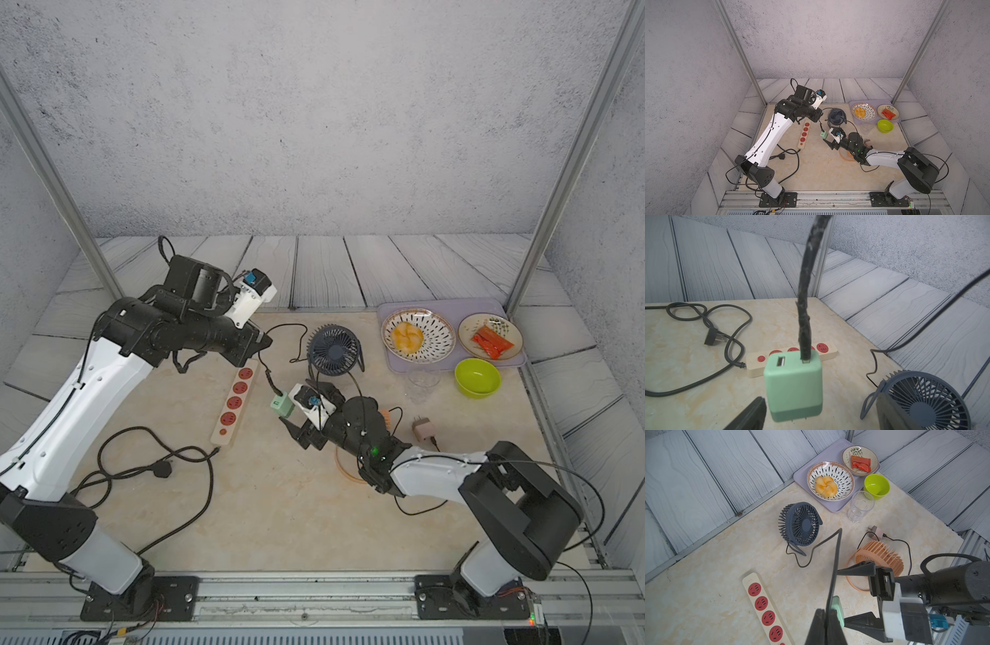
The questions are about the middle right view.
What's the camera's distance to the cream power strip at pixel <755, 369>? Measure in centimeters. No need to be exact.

Maybe 26 centimeters.

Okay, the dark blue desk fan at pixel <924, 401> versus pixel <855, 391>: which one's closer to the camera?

It looks like the dark blue desk fan at pixel <924, 401> is nearer.

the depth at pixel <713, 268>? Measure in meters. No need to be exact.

0.44 meters, roughly.

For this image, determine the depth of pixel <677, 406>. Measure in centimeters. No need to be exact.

Roughly 20 centimeters from the viewpoint.

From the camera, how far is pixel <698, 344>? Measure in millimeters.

About 292 millimeters.

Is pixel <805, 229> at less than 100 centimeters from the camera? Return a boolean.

true

